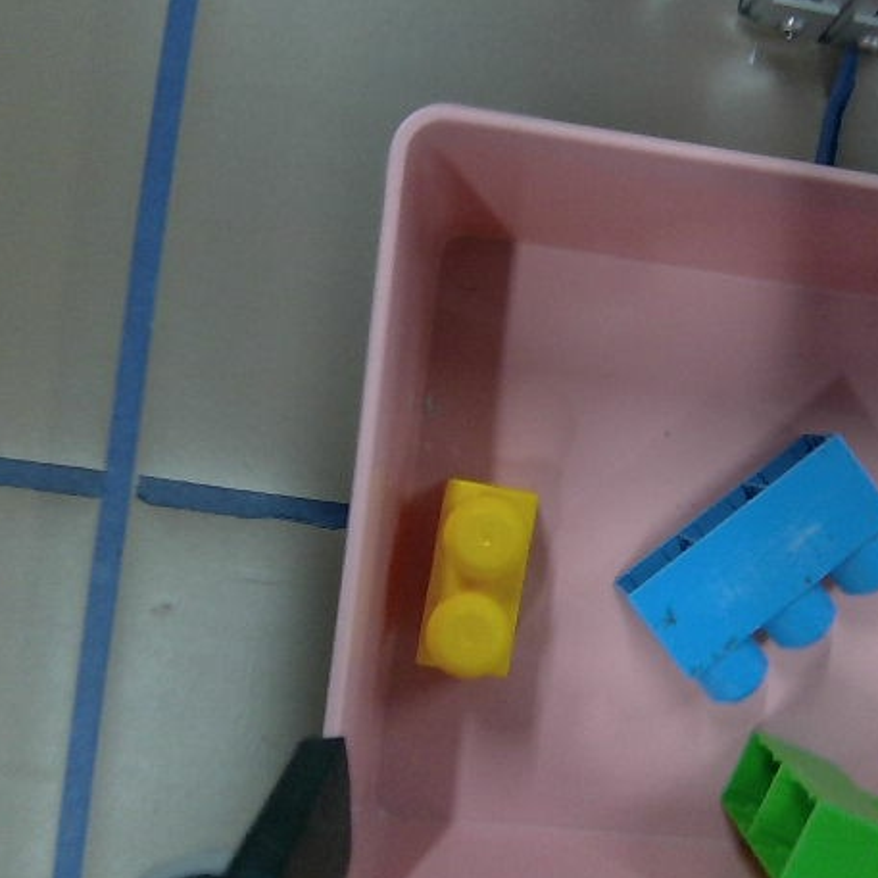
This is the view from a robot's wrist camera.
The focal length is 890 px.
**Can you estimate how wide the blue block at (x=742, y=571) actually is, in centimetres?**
Approximately 5.9 centimetres.

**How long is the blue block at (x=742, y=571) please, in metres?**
0.093 metres or so.

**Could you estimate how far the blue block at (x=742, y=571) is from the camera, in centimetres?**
About 31.1 centimetres.

